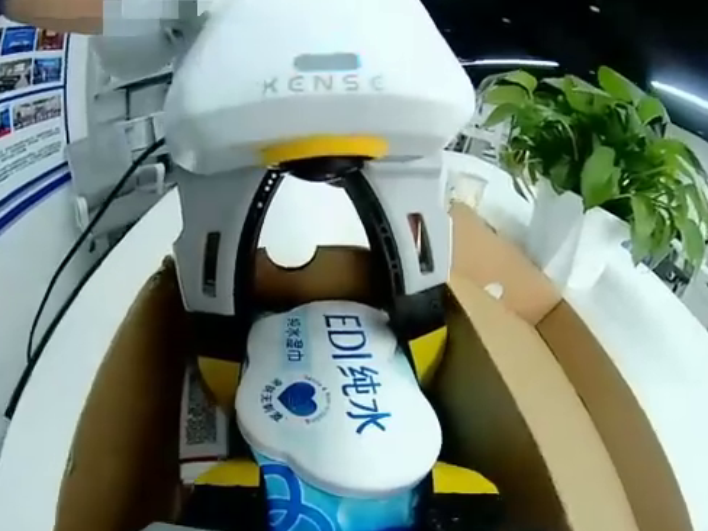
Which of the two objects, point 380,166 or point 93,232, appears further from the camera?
point 93,232

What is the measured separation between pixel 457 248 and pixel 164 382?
0.625ft

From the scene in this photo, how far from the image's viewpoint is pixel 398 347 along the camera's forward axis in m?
0.133

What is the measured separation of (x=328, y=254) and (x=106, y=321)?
0.233 meters

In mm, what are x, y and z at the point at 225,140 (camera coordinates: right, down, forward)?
(-21, -22, 45)

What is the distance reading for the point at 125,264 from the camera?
0.303 meters

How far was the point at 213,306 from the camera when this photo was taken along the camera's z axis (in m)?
0.115

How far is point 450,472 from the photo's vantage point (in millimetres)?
78

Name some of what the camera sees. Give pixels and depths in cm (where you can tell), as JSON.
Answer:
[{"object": "white pot", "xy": [559, 219], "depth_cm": 34.4}, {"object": "white table", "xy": [16, 525]}]

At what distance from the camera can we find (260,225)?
0.116 metres

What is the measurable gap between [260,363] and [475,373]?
88mm

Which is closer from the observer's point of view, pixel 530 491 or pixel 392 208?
pixel 530 491

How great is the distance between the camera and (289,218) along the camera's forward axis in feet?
1.432

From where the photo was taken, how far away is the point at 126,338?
0.339 feet

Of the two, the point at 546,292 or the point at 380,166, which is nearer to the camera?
the point at 380,166

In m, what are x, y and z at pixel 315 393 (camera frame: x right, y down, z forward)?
(-0.014, 0.045, 0.101)

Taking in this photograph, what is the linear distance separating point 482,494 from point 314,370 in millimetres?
75

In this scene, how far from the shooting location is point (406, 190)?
11.3 cm
